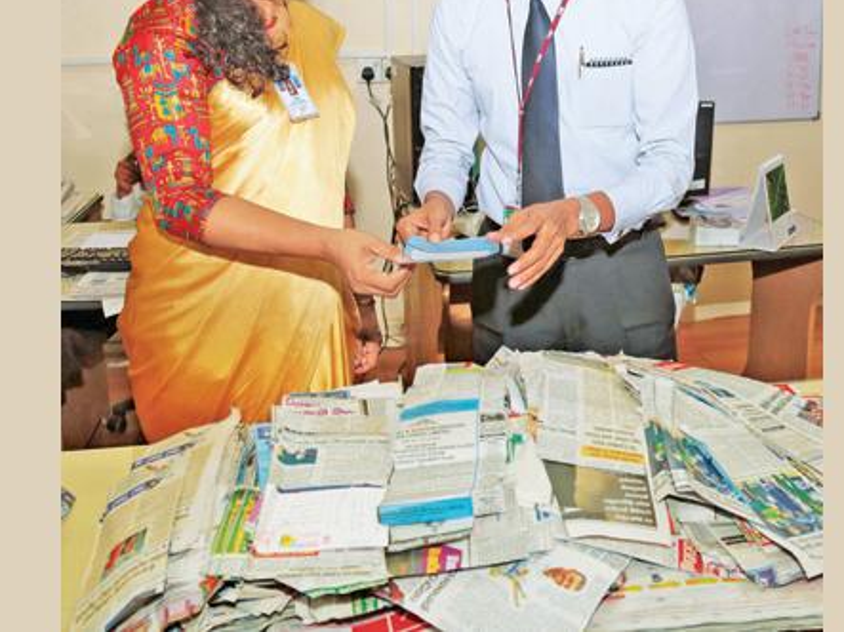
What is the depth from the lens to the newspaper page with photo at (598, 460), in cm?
141.8
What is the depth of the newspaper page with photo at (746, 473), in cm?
140.6
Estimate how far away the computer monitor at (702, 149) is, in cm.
319.1
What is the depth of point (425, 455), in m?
1.399
